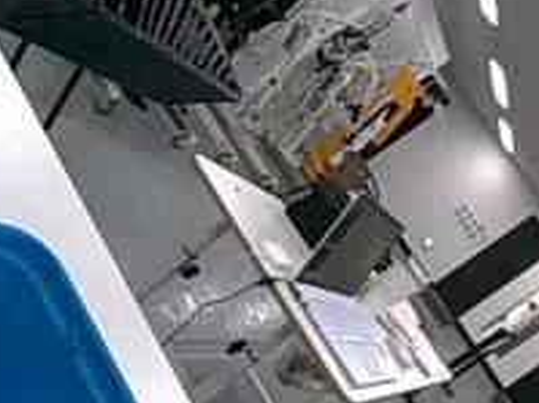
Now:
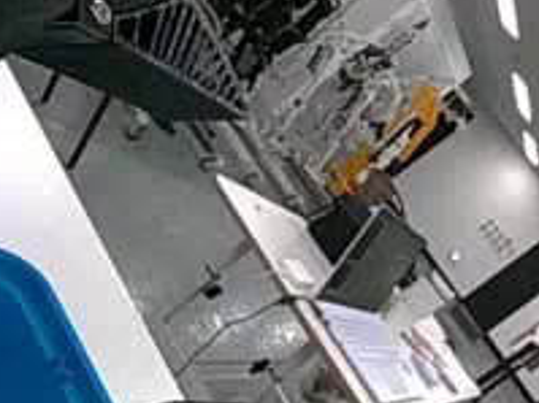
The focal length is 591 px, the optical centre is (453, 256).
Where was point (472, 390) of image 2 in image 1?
[444, 374]
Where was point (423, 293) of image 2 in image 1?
[399, 278]
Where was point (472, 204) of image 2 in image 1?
[447, 190]
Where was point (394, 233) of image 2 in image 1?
[372, 218]
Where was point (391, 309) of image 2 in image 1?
[367, 293]
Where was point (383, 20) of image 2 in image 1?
[361, 0]
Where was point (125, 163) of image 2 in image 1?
[96, 138]
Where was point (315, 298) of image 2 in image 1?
[294, 281]
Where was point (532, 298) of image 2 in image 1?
[503, 285]
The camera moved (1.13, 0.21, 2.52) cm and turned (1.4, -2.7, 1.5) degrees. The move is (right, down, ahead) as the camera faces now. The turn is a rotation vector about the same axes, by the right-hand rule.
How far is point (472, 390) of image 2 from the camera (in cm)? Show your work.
In image 1: (444, 374)
Lens distortion: small
With the camera's turn undone = (444, 374) rotated by (-1.4, 2.7, -1.5) degrees = (475, 389)
Disparity in x = 475 - 472 = 3 px, too small to triangulate
Estimated depth ~ 197.3 cm
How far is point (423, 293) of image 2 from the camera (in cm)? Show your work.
In image 1: (399, 278)
Lens distortion: small
With the camera's turn undone = (399, 278) rotated by (-1.4, 2.7, -1.5) degrees = (428, 293)
Disparity in x = 428 - 423 = 5 px, too small to triangulate
Estimated depth ~ 157.7 cm
